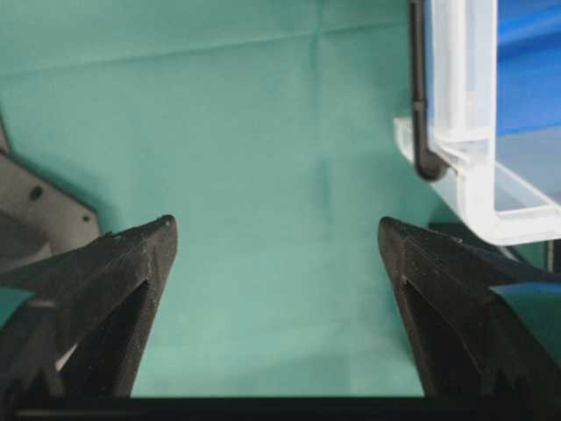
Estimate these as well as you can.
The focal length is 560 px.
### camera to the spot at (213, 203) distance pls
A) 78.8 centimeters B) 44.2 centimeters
B

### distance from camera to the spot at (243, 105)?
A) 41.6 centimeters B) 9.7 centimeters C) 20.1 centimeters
A

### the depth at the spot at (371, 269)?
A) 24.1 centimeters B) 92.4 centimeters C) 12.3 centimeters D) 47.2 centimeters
D

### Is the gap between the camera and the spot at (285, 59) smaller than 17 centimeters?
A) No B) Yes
A

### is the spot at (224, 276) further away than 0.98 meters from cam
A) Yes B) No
B

